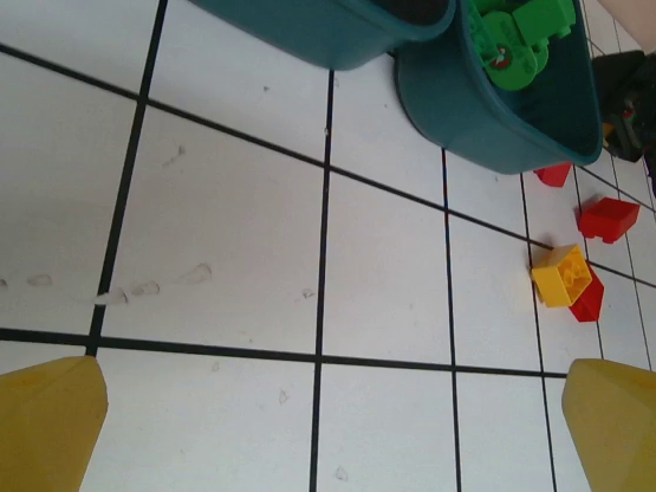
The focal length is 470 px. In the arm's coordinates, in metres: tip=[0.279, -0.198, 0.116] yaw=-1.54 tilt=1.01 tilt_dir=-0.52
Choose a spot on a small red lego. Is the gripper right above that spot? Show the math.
Small red lego: pixel (606, 220)
Where the gripper would land: (147, 379)
Gap right in the picture ~ 0.380 m
Gap up in the picture ~ 0.135 m
Picture right, in the arm's axes = (cos(yaw), sin(yaw)) = (cos(-1.54), sin(-1.54)) = (0.031, -1.000)
Picture up, in the arm's axes = (-sin(yaw), cos(yaw)) = (1.000, 0.031)
Move = gap right * picture right + gap up * picture up = 0.380 * (0.031, -1.000) + 0.135 * (1.000, 0.031) = (0.147, -0.376) m
Goal = tip + move = (0.279, -0.198) + (0.147, -0.376) = (0.426, -0.574) m
Length of the move = sqrt(0.147**2 + (-0.376)**2) = 0.404 m
Lined up (within 0.02 m)? 0.404 >= 0.02, so no
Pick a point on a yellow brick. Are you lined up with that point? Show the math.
Yellow brick: pixel (562, 276)
Where the gripper would land: (147, 379)
Gap right in the picture ~ 0.285 m
Gap up in the picture ~ 0.072 m
Picture right, in the arm's axes = (cos(yaw), sin(yaw)) = (cos(-1.54), sin(-1.54)) = (0.031, -1.000)
Picture up, in the arm's axes = (-sin(yaw), cos(yaw)) = (1.000, 0.031)
Move = gap right * picture right + gap up * picture up = 0.285 * (0.031, -1.000) + 0.072 * (1.000, 0.031) = (0.081, -0.283) m
Goal = tip + move = (0.279, -0.198) + (0.081, -0.283) = (0.360, -0.481) m
Length of the move = sqrt(0.081**2 + (-0.283)**2) = 0.294 m
Lined up (within 0.02 m)? 0.294 >= 0.02, so no
